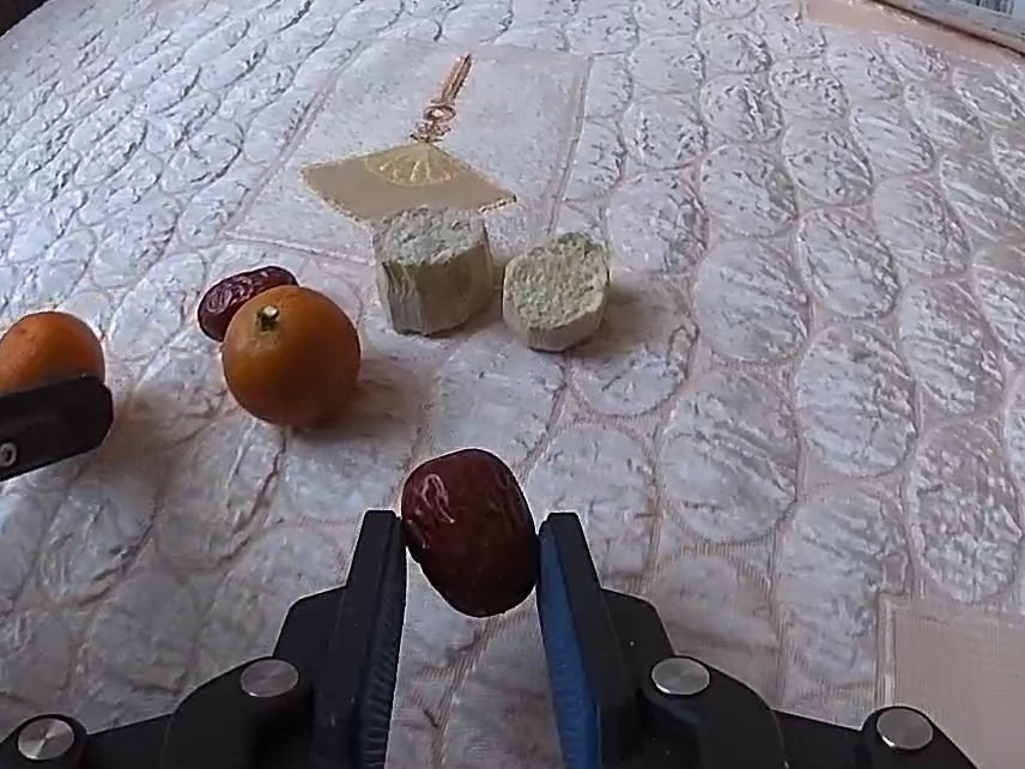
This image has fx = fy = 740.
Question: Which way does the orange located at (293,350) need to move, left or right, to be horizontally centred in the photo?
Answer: right

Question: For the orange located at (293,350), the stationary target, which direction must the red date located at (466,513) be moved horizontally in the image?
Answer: left

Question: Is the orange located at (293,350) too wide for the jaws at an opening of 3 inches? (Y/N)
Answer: N

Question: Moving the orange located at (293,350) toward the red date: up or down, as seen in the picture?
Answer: down

